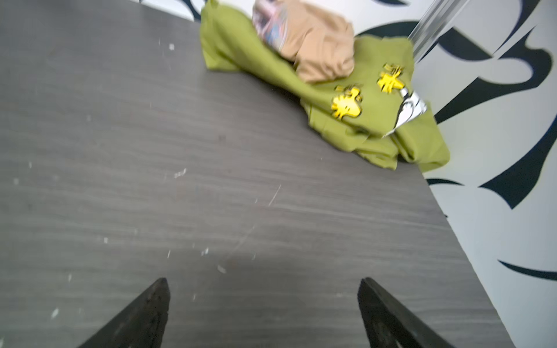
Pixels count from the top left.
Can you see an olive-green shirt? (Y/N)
Y
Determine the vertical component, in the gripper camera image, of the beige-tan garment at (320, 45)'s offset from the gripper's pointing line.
up 0.112 meters
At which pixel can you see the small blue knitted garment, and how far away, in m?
no small blue knitted garment visible
